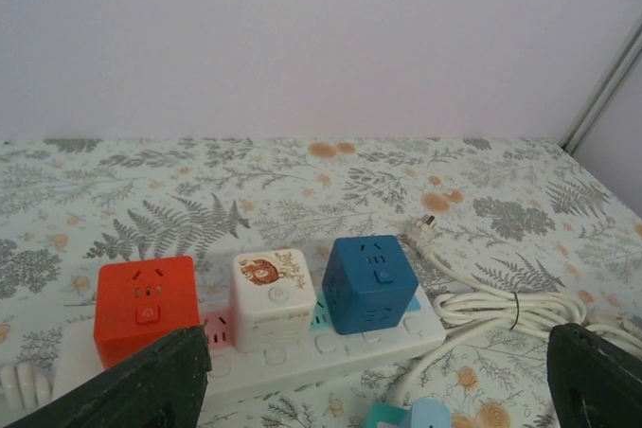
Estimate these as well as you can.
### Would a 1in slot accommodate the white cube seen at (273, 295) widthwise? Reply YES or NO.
NO

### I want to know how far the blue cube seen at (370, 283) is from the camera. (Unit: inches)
About 12.6in

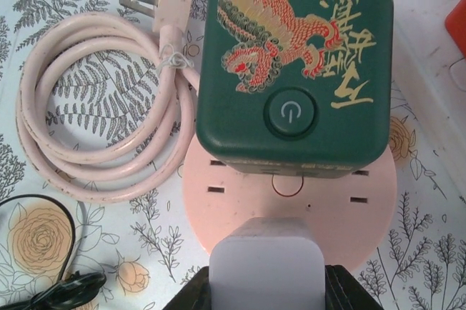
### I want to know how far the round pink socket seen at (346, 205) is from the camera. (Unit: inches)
About 5.5in

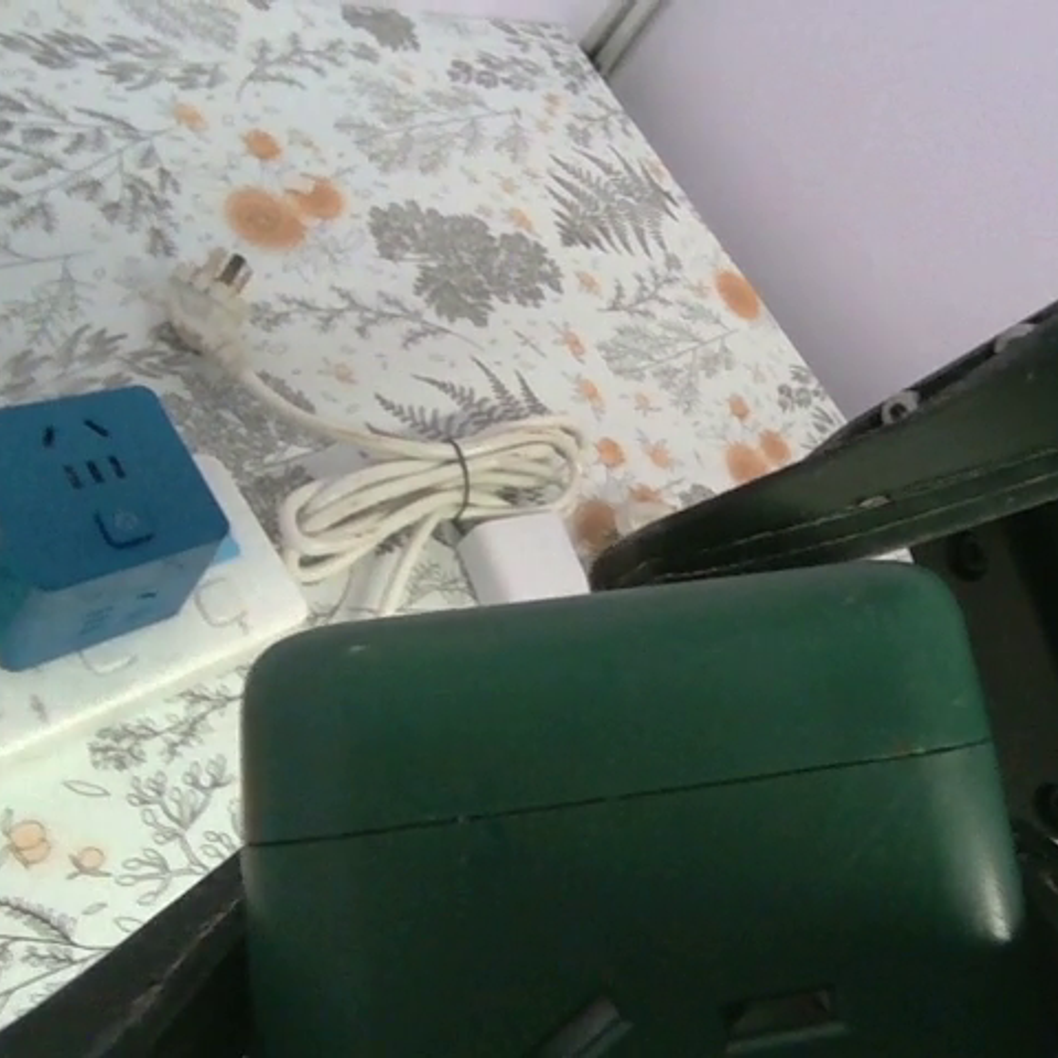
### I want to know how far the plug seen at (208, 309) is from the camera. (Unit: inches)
About 16.1in

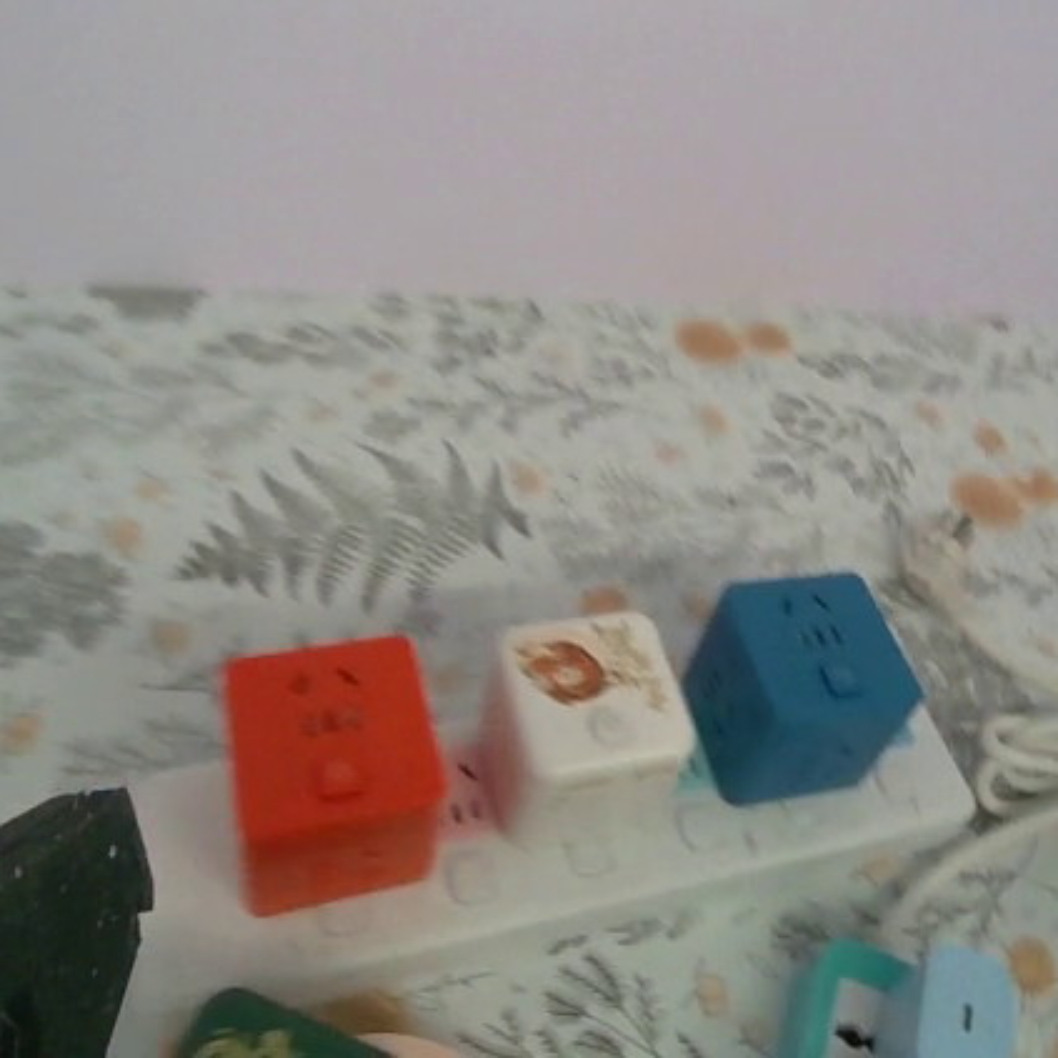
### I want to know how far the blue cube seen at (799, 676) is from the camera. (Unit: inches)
About 14.5in

